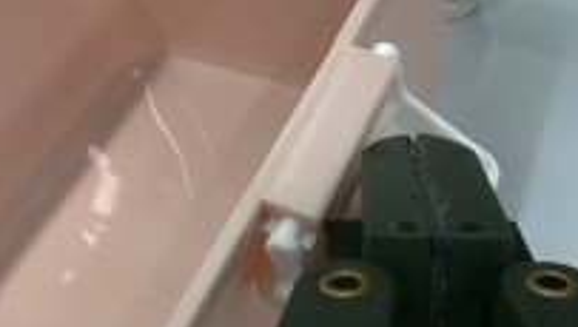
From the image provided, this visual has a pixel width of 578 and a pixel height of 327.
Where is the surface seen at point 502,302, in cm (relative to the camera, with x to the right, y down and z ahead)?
(2.5, 1.7, 7.0)

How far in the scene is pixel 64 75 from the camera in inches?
10.47

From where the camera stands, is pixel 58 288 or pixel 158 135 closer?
pixel 58 288

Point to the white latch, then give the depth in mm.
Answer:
[417, 129], 105 mm

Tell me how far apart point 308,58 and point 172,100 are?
0.210 ft

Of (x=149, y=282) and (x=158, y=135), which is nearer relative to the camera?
(x=149, y=282)

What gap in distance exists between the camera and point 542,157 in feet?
0.761

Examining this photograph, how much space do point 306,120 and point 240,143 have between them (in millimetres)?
163

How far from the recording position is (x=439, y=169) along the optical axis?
9.7cm

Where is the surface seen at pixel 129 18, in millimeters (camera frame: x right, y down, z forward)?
(-66, -61, 277)

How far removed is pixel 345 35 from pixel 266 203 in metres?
0.036

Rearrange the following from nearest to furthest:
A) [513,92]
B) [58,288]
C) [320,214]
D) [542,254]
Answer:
[320,214] < [542,254] < [58,288] < [513,92]

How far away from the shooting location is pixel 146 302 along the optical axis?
0.727ft

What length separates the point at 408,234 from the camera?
0.080 m

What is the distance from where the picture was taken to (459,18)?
28.2 cm

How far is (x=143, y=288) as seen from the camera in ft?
0.737

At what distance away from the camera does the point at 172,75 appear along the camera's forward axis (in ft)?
0.934
